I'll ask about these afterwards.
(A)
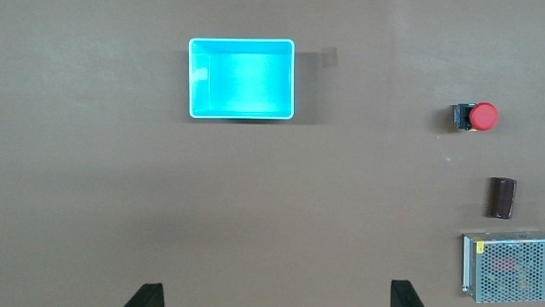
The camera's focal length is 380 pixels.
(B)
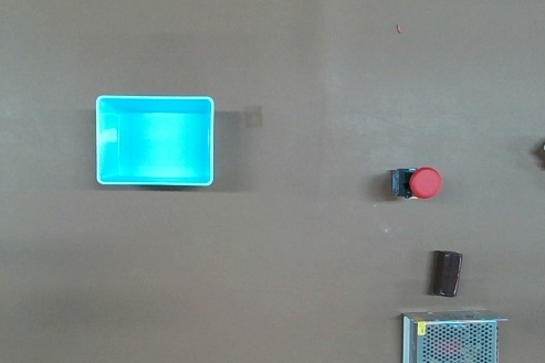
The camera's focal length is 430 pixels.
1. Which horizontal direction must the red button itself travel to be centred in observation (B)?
Left.
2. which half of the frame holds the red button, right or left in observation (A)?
Right.
